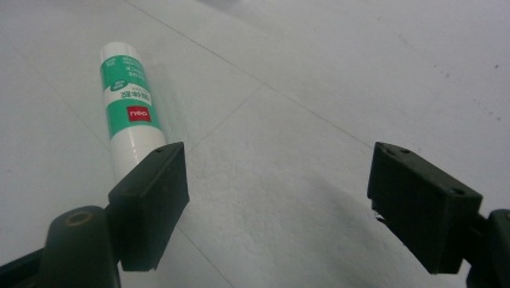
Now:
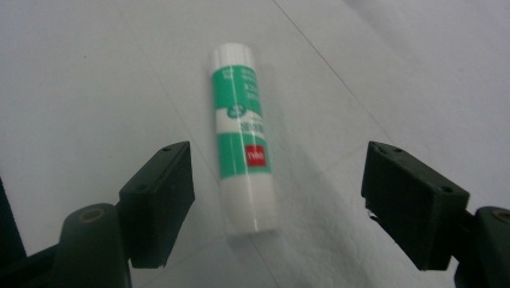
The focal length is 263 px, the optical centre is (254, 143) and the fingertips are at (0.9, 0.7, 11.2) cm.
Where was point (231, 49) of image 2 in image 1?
[113, 46]
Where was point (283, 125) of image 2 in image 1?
[176, 101]
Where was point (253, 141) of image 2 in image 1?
[135, 103]
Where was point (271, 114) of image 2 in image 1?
[165, 96]
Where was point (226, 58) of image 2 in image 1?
[109, 52]
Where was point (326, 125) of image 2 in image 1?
[214, 91]
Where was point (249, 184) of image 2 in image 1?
[131, 133]
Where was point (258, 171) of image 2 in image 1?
[140, 124]
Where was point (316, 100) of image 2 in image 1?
[203, 76]
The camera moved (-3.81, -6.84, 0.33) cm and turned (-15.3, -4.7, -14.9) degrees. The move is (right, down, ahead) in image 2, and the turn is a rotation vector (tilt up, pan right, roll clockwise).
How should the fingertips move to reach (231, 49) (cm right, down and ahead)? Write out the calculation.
Same point in image 1: (113, 46)
Lens distortion: small
Without the rotation = (113, 46) rotated by (15.3, 4.7, 14.9) degrees = (161, -75)
Parallax in y = -75 - 49 = -124 px
Pixels from centre = -75 - 143 = -218 px
Depth = (focal length * move down - pixels from centre * move ahead) / parallax = (263 * (-6.84) - (-218) * 0.33) / (-124) = (-1798.92 - (-71.94)) / (-124) = -1726.98 / (-124) = 13.9 cm
Right of the camera = (x - centre x) * depth / focal length = (231 - 254) * 13.9 / 263 = -1.2 cm
Down from the camera = (y - centre y) * depth / focal length = (49 - 143) * 13.9 / 263 = -5.0 cm
From the fingertips = (right, down, depth) - fingertips = (-1.2, -5.0, 13.9) - (0.9, 0.7, 11.2) = (-2.1, -5.7, 2.7) cm
Is that point where the fingertips would close? no
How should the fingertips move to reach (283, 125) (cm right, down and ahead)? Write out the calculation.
Same point in image 1: (176, 101)
Lens distortion: small
Without the rotation = (176, 101) rotated by (15.3, 4.7, 14.9) degrees = (217, 8)
Parallax in y = 8 - 125 = -117 px
Pixels from centre = 8 - 143 = -135 px
Depth = (focal length * move down - pixels from centre * move ahead) / parallax = (263 * (-6.84) - (-135) * 0.33) / (-117) = (-1798.92 - (-44.55)) / (-117) = -1754.37 / (-117) = 15.0 cm
Right of the camera = (x - centre x) * depth / focal length = (283 - 254) * 15.0 / 263 = 1.7 cm
Down from the camera = (y - centre y) * depth / focal length = (125 - 143) * 15.0 / 263 = -1.0 cm
From the fingertips = (right, down, depth) - fingertips = (1.7, -1.0, 15.0) - (0.9, 0.7, 11.2) = (0.8, -1.7, 3.8) cm
Is that point where the fingertips would close? no
